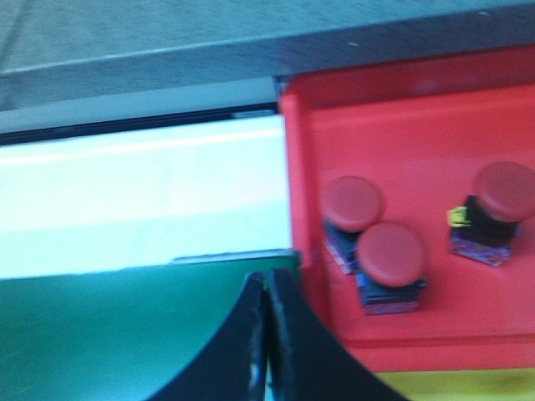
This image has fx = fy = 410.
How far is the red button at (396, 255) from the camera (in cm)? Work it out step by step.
True size: about 3.6 cm
Endpoints: (358, 255), (425, 255)
Apparent size = 425 - 358 = 67 px
Distance = focal length * true size / apparent size = 410 * 3.6 / 67 = 22.0 cm
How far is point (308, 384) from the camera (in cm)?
6.4
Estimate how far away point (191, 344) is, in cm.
23.1
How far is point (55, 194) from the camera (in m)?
0.392
